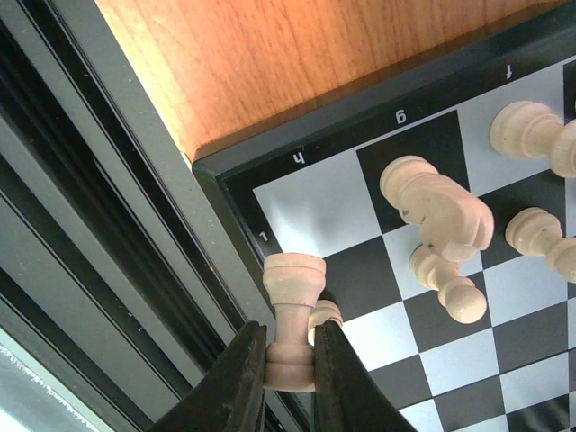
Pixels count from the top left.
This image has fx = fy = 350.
(1) what is distance of point x=456, y=349 to the camera
Measure in mm.
Solution: 148 mm
(2) Estimate how far point x=456, y=349 lies from point x=31, y=322 in the physical scene. Measure in mm.
Solution: 177 mm
(3) what is distance between point x=434, y=197 and point x=560, y=416
Measure in mm.
Solution: 176 mm
